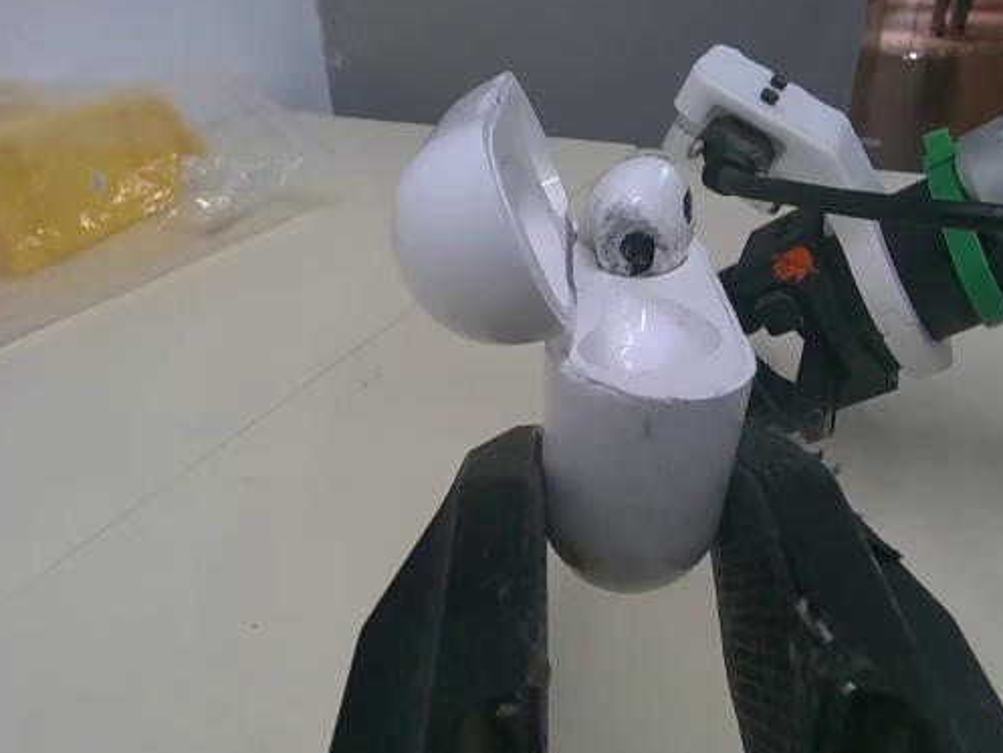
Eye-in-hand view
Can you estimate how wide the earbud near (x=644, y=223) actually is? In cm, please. 1.1
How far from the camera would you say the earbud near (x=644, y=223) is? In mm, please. 80
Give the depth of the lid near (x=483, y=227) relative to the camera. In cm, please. 7.0
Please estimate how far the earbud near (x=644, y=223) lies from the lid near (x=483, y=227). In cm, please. 1.9
